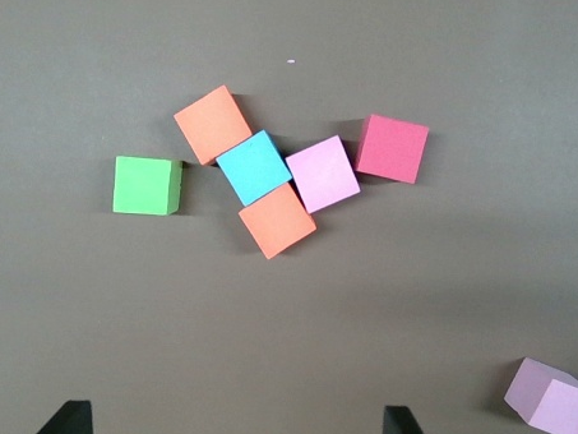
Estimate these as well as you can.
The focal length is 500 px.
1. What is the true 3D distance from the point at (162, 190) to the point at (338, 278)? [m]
0.230 m.
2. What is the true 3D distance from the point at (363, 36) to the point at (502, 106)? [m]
0.175 m.
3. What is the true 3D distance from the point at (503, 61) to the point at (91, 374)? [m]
0.616 m.
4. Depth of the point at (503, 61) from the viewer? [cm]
56.7 cm.
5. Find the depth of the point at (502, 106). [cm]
57.2 cm.
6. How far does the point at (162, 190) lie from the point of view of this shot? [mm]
524 mm.
